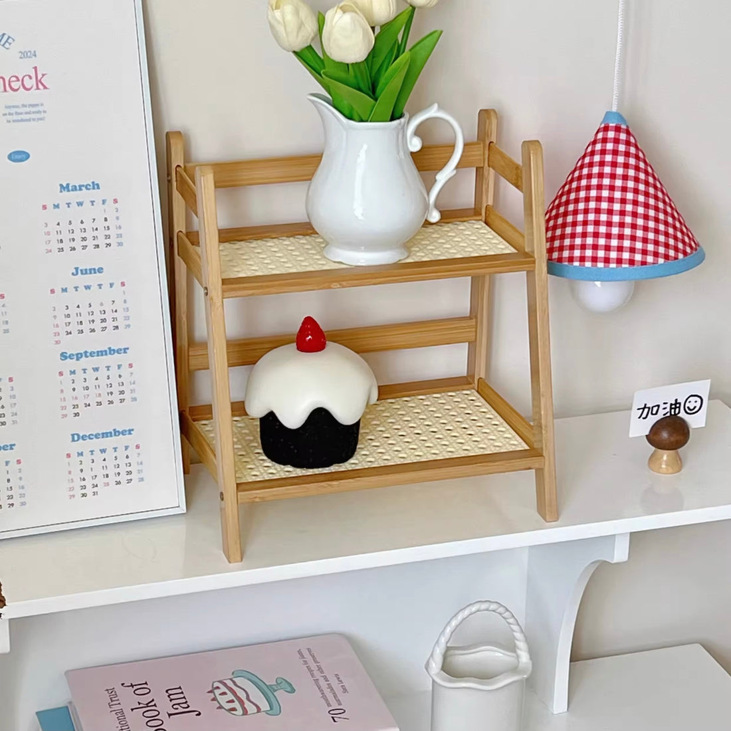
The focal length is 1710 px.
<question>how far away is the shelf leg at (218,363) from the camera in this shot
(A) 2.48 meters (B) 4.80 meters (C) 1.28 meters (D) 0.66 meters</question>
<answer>(C)</answer>
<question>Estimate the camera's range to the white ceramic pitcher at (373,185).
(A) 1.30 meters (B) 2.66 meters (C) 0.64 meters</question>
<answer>(A)</answer>
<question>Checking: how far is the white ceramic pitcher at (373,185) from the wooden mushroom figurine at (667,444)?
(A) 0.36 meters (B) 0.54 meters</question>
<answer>(A)</answer>
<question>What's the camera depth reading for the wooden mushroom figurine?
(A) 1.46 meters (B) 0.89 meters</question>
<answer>(A)</answer>
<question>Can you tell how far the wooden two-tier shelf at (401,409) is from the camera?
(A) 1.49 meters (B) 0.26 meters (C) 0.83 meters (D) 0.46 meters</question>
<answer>(A)</answer>
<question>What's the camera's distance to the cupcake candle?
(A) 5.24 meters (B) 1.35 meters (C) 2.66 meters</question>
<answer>(B)</answer>
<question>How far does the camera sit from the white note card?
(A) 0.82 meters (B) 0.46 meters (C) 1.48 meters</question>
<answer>(C)</answer>
